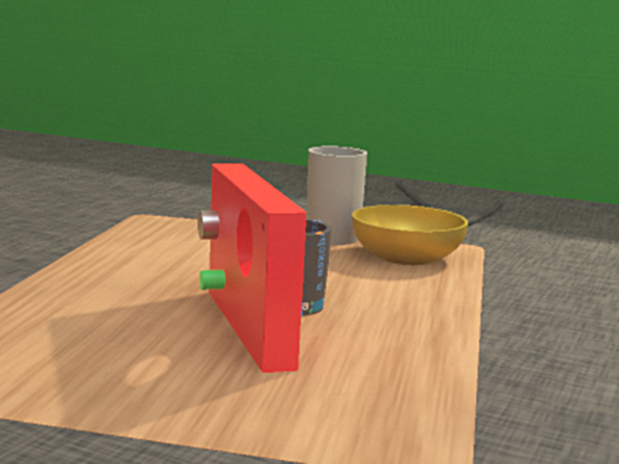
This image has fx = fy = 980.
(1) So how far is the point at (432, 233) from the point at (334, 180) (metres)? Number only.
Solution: 0.102
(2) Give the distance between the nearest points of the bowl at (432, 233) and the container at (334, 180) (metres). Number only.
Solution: 0.009
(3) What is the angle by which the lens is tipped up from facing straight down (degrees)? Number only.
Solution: 76
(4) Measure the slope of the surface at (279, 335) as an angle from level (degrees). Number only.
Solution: 90
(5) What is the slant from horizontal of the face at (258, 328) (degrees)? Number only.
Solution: 90
